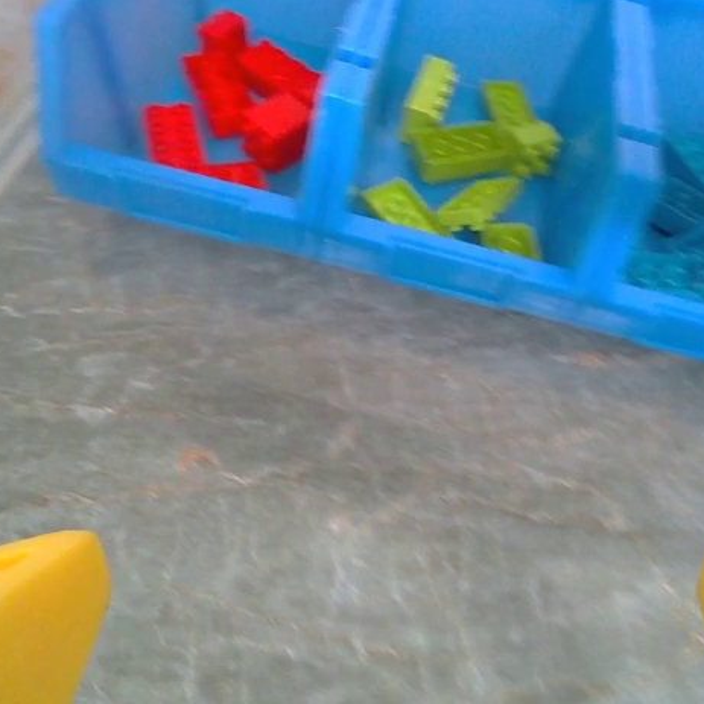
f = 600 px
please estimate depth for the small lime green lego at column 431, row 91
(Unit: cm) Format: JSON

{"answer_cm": 42.2}

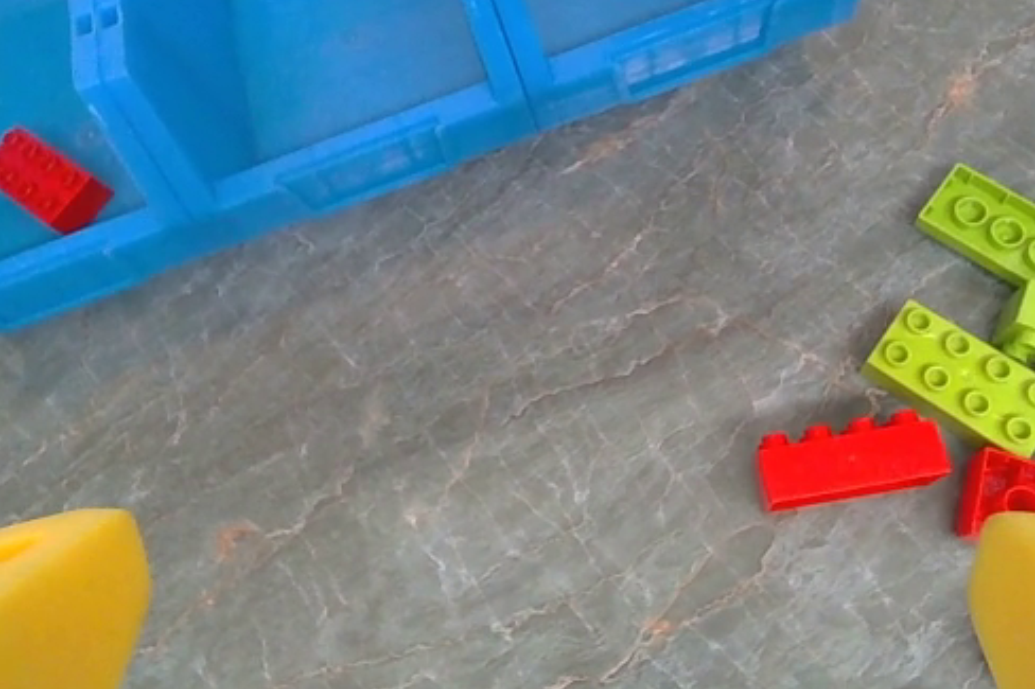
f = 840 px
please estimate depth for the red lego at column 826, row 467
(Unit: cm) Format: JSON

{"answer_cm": 29.5}

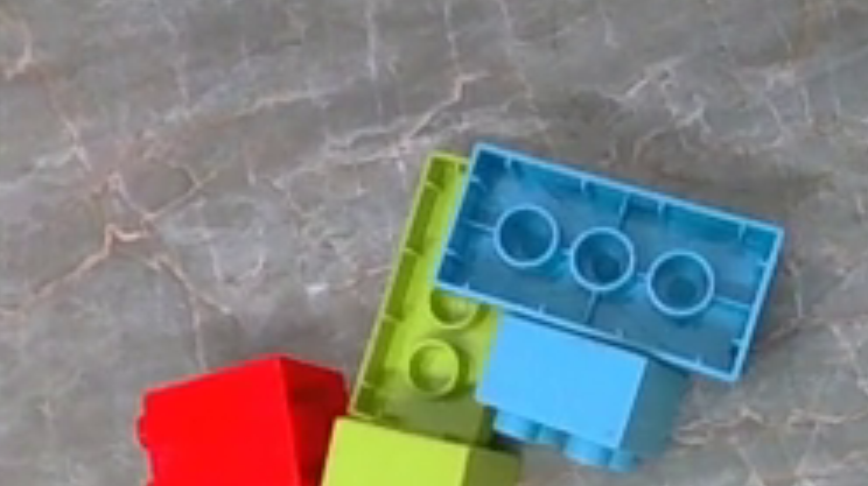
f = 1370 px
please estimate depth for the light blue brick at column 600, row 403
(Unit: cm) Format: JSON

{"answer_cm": 26.7}

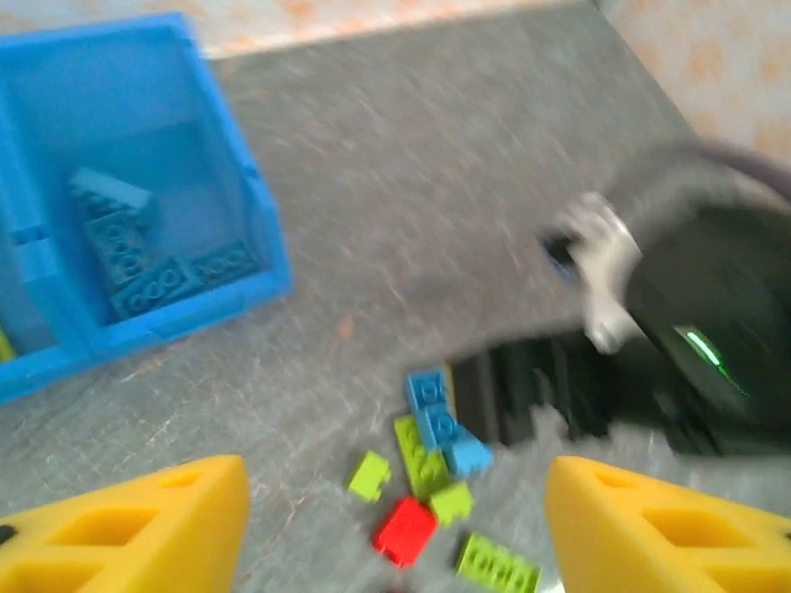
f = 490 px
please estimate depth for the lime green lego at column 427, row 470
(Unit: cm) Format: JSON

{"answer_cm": 40.0}

